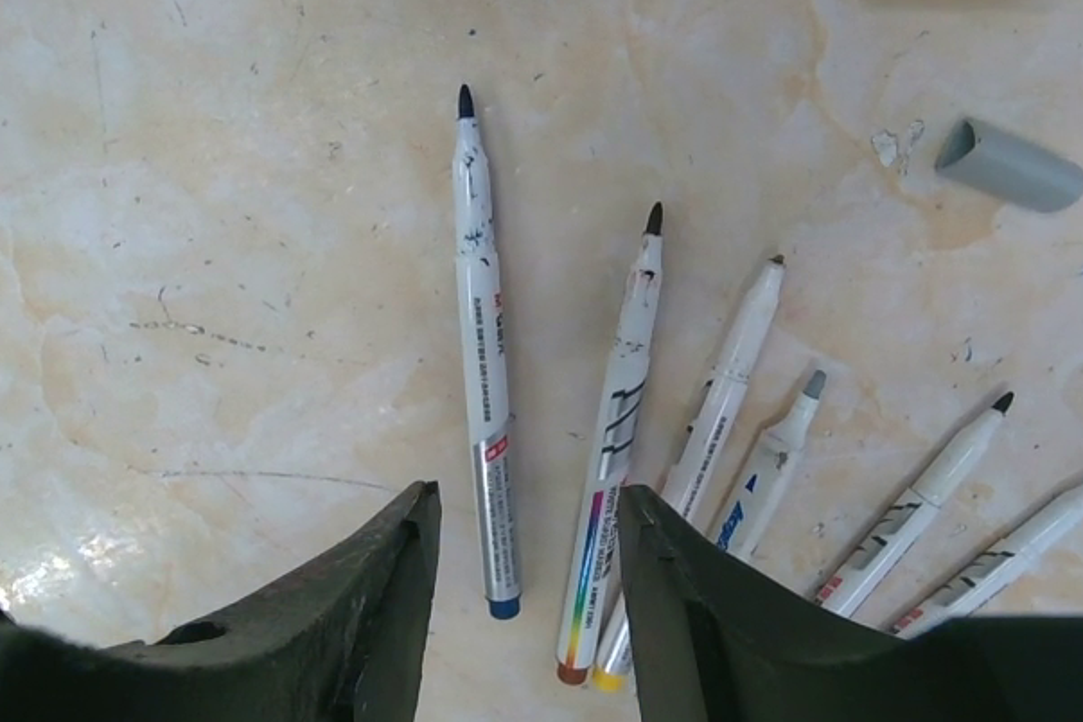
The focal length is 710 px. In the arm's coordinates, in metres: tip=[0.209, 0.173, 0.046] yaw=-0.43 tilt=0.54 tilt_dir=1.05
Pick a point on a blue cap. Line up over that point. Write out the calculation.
Blue cap: at (503, 611)
Going straight down, the gripper lands at: (525, 425)
Error right in the picture ≈ -0.006 m
Error up in the picture ≈ -0.051 m
Picture right, in the arm's axes = (cos(yaw), sin(yaw)) = (cos(-0.43), sin(-0.43)) = (0.909, -0.417)
Picture up, in the arm's axes = (-sin(yaw), cos(yaw)) = (0.417, 0.909)
Move = error right × picture right + error up × picture up = -0.006 × (0.909, -0.417) + (-0.051) × (0.417, 0.909) = (-0.027, -0.044) m
Goal = tip + move = (0.209, 0.173) + (-0.027, -0.044) = (0.182, 0.129) m
Distance to move = √((-0.027)² + (-0.044)²) = 0.052 m
Already lined up (within 0.02 m)? 0.052 ≥ 0.02, so no
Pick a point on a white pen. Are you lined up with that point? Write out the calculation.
White pen: at (915, 512)
Going straight down, the gripper lands at: (525, 425)
Error right in the picture ≈ 0.104 m
Error up in the picture ≈ -0.023 m
Picture right, in the arm's axes = (cos(yaw), sin(yaw)) = (cos(-0.43), sin(-0.43)) = (0.909, -0.417)
Picture up, in the arm's axes = (-sin(yaw), cos(yaw)) = (0.417, 0.909)
Move = error right × picture right + error up × picture up = 0.104 × (0.909, -0.417) + (-0.023) × (0.417, 0.909) = (0.085, -0.064) m
Goal = tip + move = (0.209, 0.173) + (0.085, -0.064) = (0.294, 0.109) m
Distance to move = √(0.085² + (-0.064)²) = 0.106 m
Lined up (within 0.02 m)? 0.106 ≥ 0.02, so no
